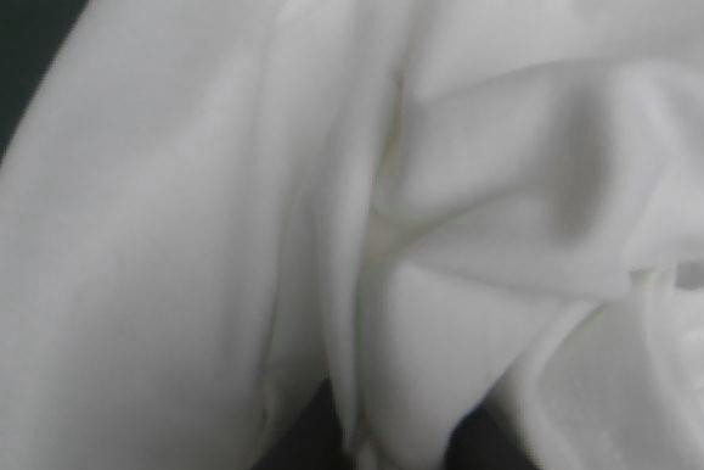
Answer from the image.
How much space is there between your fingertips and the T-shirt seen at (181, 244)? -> About 5.5 centimetres.
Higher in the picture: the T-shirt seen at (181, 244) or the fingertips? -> The T-shirt seen at (181, 244).
